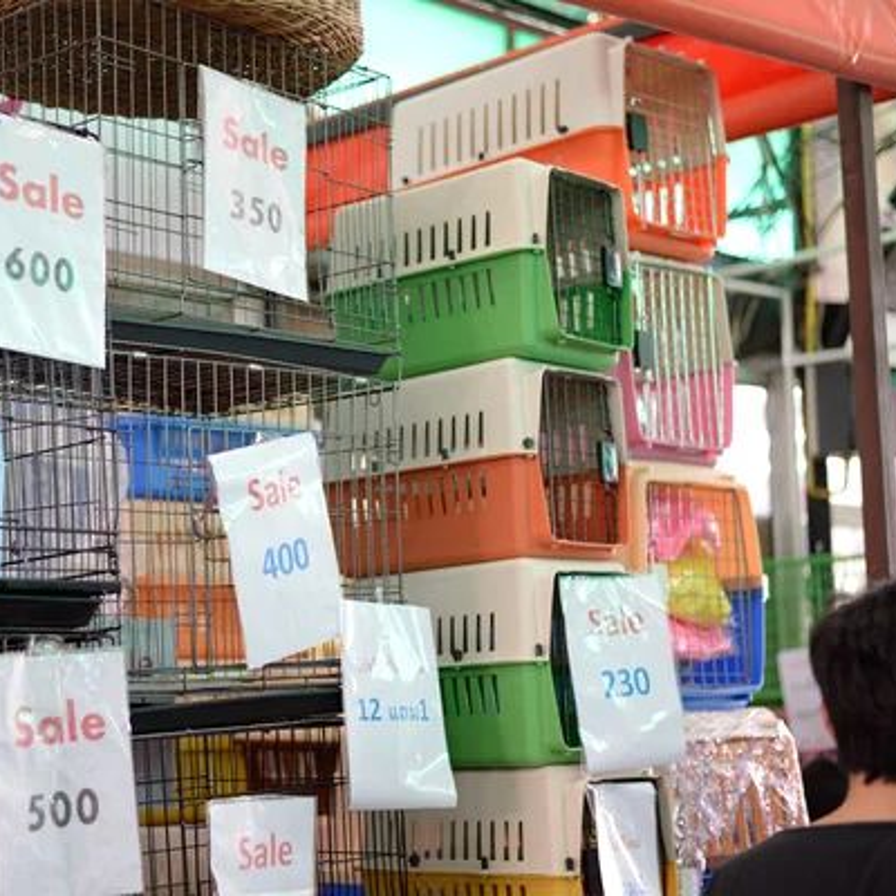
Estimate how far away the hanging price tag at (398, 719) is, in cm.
283.0
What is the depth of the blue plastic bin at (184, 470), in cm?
289.3
